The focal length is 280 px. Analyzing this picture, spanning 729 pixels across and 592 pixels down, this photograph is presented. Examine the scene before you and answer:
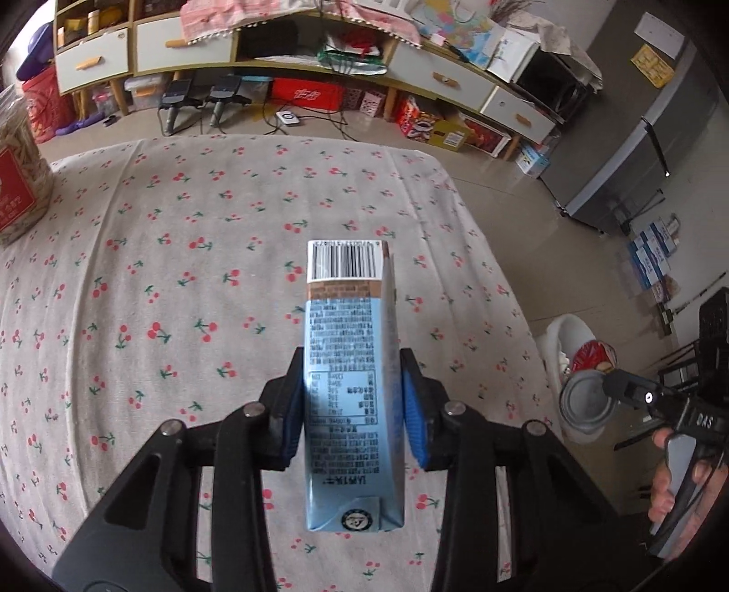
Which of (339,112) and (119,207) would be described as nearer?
(119,207)

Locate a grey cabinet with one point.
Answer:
(629, 173)

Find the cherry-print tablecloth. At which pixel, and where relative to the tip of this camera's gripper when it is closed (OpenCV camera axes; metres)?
[182, 273], offset (-0.123, -0.044, 0.047)

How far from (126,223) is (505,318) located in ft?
1.20

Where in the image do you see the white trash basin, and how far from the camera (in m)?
(558, 333), 0.284 m

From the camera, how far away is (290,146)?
0.27 meters

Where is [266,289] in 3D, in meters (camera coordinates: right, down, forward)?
(-0.061, 0.002, 0.193)

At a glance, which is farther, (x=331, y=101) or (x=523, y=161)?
(x=523, y=161)

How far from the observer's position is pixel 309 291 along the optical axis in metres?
0.11

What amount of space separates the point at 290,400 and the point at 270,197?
197 mm

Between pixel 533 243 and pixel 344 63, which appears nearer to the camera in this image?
pixel 344 63

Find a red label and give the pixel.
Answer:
[18,182]

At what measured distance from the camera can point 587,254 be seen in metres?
1.16

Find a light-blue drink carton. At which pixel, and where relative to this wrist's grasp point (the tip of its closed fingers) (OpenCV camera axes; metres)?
(349, 364), offset (-0.001, -0.007, -0.032)

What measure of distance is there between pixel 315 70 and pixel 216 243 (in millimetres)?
906

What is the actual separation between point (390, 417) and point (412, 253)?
0.18 metres

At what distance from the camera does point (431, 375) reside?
0.643 ft

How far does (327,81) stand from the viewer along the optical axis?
0.87 metres

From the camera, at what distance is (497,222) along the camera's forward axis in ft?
3.02

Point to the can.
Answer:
(588, 396)

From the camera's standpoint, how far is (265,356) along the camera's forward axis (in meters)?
0.17

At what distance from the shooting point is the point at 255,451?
0.07m

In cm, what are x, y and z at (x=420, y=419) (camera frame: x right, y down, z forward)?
(2.0, 4.0, 7.6)
